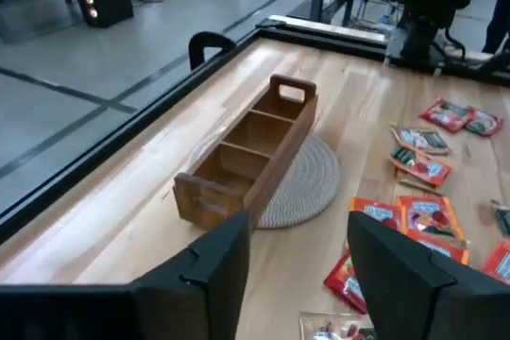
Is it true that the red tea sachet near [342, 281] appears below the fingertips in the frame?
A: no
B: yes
B

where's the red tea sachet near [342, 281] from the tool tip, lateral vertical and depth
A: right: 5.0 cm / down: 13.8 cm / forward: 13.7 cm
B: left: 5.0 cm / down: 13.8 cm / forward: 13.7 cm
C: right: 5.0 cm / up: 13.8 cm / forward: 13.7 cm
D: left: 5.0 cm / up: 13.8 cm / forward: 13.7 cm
A

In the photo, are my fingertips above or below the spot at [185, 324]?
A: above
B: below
A

